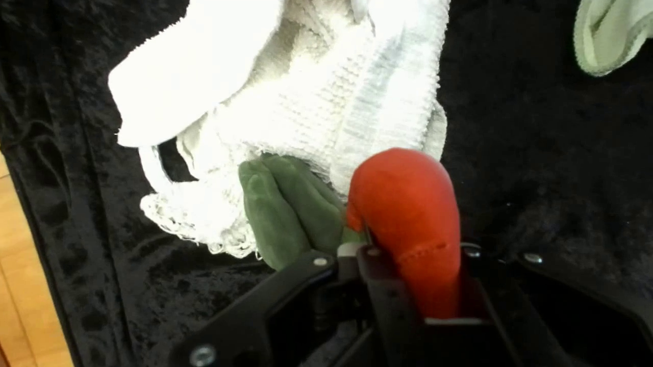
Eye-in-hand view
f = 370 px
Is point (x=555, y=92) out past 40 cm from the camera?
no

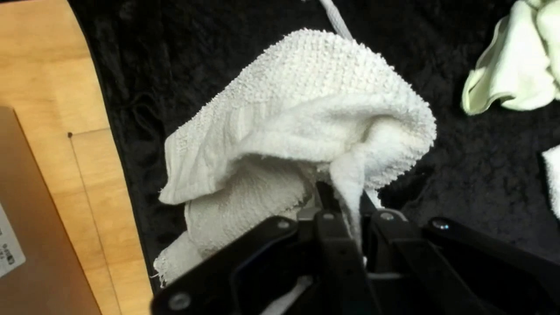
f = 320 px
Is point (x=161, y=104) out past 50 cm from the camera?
no

